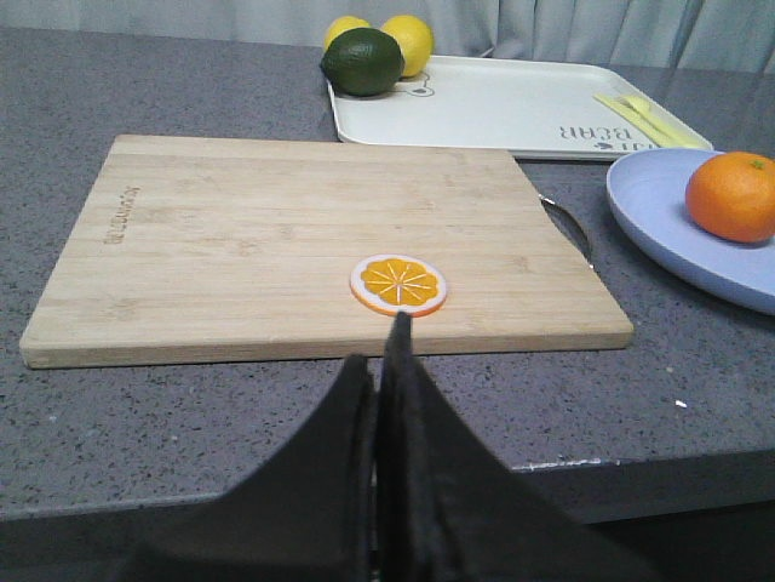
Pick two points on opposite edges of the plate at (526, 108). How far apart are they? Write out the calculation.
Actual size ≈ 32.4 cm
Edges: (329, 97), (618, 115)
Size in the image = √((618 - 329)² + (115 - 97)²) = 290 px
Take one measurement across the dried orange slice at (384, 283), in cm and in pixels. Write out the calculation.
Actual size ≈ 5.7 cm
Edges: (350, 282), (445, 287)
Size in the image = √((445 - 350)² + (287 - 282)²) = 95 px
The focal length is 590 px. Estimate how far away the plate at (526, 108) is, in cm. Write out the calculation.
Depth = focal length · actual size / size in the image = 590 · 32.4 / 290 = 65.9 cm
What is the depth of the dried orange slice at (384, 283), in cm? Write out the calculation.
Depth = focal length · actual size / size in the image = 590 · 5.7 / 95 = 35.4 cm
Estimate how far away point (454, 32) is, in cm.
80.5
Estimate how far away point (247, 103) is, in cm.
59.9
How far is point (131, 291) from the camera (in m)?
0.326
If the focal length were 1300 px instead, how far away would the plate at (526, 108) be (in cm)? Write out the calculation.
Depth = focal length · actual size / size in the image = 1300 · 32.4 / 290 = 145.2 cm
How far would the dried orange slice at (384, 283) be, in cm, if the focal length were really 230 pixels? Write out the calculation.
Depth = focal length · actual size / size in the image = 230 · 5.7 / 95 = 13.8 cm
